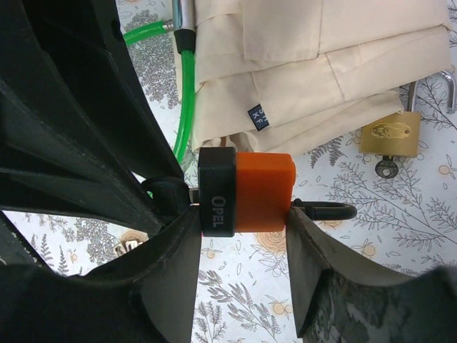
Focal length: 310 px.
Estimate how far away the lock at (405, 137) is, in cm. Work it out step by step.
Physical span: about 3.9 cm
Endpoints: (386, 116), (417, 150)
Apparent span = sqrt((417 - 386)^2 + (150 - 116)^2) = 46 px
Distance = focal length * physical span / apparent span = 310 * 3.9 / 46 = 26.3 cm
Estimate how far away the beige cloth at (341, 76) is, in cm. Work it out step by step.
Physical span: about 19.7 cm
Endpoints: (196, 76), (425, 76)
Apparent span = 425 - 196 = 229 px
Distance = focal length * physical span / apparent span = 310 * 19.7 / 229 = 26.7 cm
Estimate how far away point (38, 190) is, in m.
0.131
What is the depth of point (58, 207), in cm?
13.1
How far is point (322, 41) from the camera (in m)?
0.256
